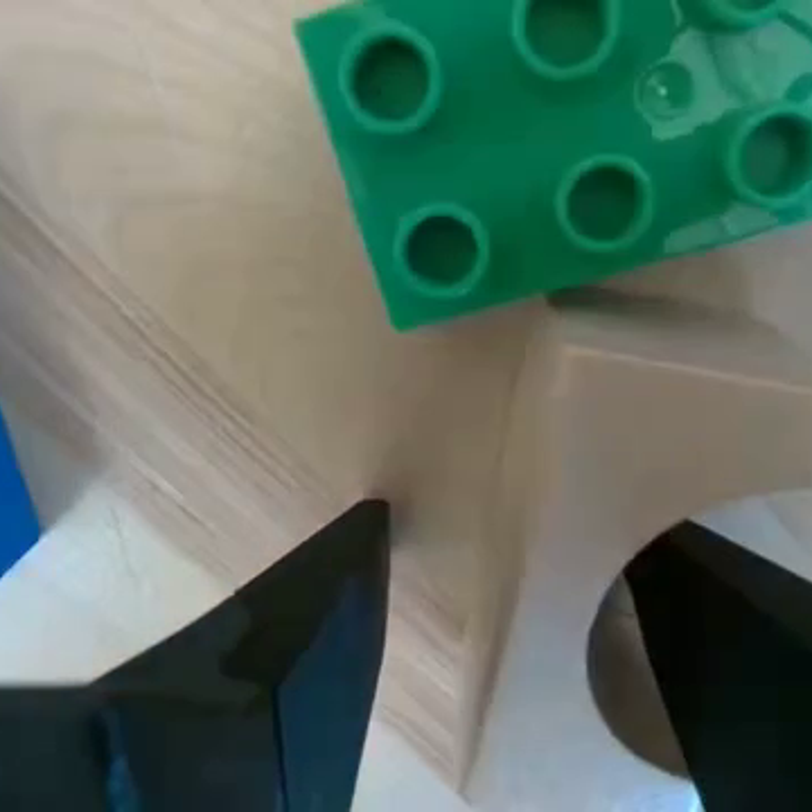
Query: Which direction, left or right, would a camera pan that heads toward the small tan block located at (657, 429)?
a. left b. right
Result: b.
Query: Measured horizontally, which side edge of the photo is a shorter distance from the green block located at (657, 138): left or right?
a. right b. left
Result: a.
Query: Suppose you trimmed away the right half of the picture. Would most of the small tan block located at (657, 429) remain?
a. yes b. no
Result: b.
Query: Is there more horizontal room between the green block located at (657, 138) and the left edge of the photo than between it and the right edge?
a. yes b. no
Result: a.
